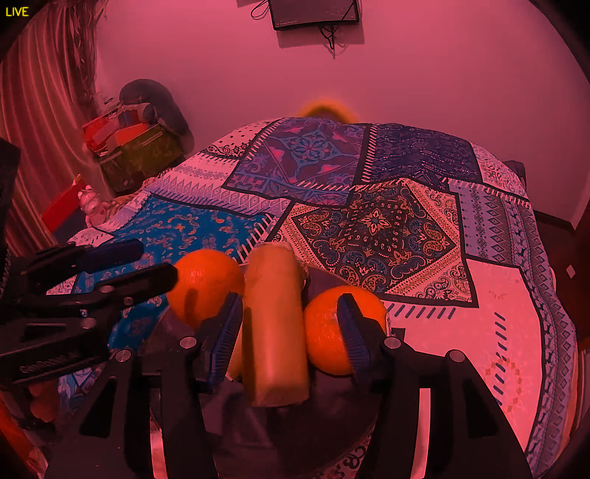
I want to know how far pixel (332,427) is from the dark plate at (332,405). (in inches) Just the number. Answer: 0.7
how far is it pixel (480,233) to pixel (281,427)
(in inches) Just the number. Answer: 11.9
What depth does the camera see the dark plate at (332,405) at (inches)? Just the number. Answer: 4.9
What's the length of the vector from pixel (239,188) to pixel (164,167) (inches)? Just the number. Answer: 49.5
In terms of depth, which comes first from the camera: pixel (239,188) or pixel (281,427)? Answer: pixel (281,427)
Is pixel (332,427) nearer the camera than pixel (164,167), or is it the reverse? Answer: pixel (332,427)
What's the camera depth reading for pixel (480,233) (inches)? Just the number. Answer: 8.5
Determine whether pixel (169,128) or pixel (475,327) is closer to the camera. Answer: pixel (475,327)
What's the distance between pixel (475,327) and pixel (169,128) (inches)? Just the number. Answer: 63.5
